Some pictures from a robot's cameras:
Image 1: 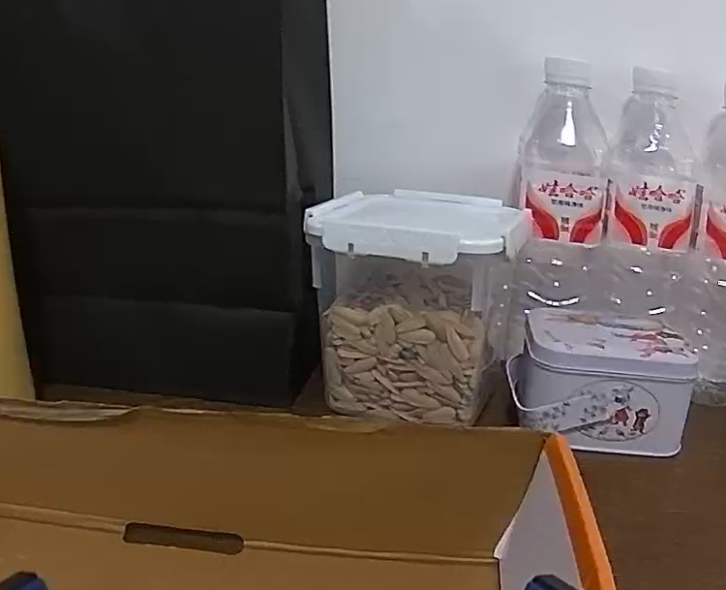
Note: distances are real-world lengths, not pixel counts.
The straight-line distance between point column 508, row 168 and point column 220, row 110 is 21.2 centimetres.
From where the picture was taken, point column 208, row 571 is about 29.7 centimetres away.
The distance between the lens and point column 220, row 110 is 41.4 centimetres.
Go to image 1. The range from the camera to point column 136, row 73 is 42.2 centimetres.
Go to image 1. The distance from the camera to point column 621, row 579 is 30.1 centimetres.
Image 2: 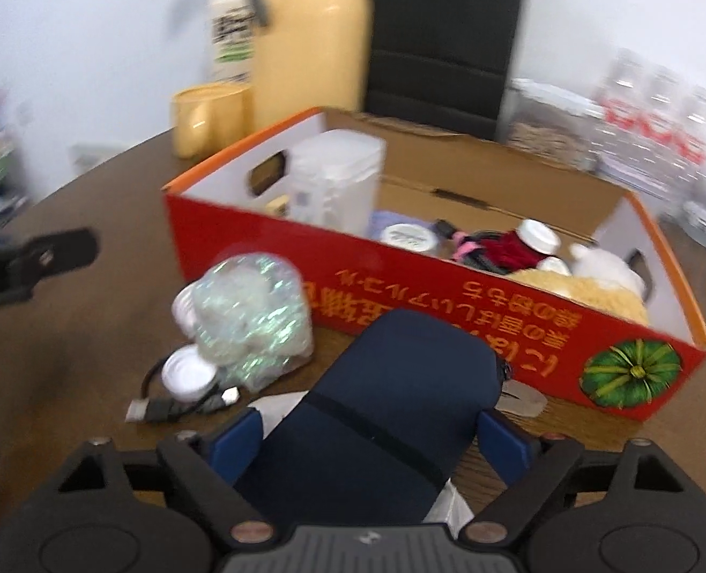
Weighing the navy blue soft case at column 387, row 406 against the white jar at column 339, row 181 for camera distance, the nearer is the navy blue soft case.
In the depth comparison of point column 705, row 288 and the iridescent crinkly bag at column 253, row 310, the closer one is the iridescent crinkly bag at column 253, row 310.
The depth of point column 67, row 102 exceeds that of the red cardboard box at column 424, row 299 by 71.6 centimetres.
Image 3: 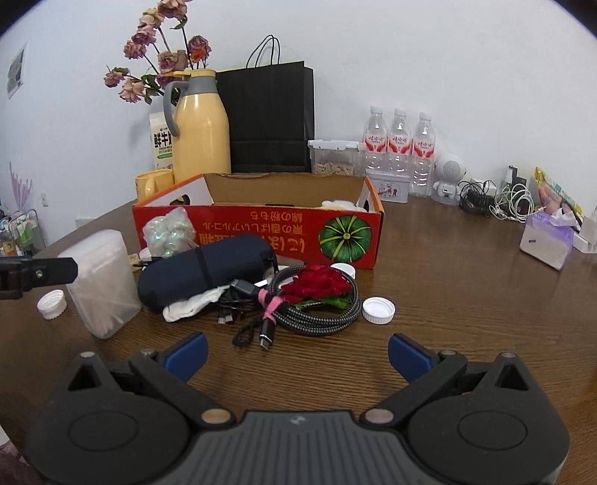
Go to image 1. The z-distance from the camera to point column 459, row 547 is 30.6 centimetres.
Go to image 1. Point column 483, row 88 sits 49.8 centimetres from the camera.
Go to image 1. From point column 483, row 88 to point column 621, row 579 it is 34.0 centimetres.
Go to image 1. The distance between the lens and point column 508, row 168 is 51.2 centimetres.
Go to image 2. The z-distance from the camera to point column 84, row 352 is 20.7 centimetres.
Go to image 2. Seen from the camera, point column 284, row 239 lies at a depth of 20.2 centimetres.
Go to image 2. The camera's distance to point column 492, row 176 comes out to 36.3 centimetres.
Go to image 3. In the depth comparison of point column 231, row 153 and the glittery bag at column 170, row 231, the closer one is the glittery bag at column 170, row 231.
